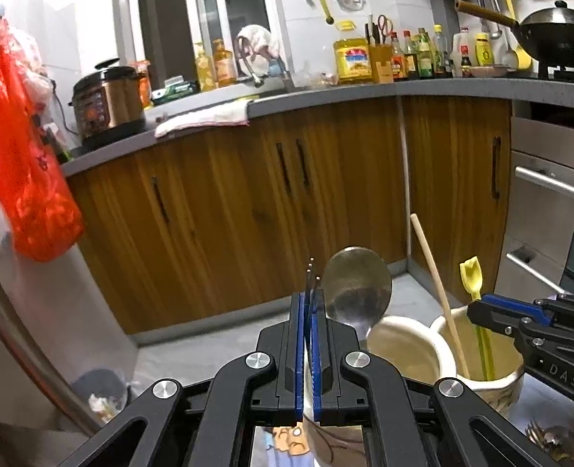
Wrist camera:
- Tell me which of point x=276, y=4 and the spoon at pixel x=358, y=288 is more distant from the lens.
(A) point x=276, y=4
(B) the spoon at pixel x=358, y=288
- A
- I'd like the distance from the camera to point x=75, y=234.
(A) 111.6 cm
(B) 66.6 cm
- B
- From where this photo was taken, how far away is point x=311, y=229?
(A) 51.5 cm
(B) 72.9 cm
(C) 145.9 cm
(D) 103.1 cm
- D
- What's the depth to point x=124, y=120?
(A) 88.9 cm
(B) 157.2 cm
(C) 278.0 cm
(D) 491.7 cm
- A
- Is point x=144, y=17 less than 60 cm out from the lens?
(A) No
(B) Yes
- A
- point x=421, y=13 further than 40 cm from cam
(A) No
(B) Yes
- B
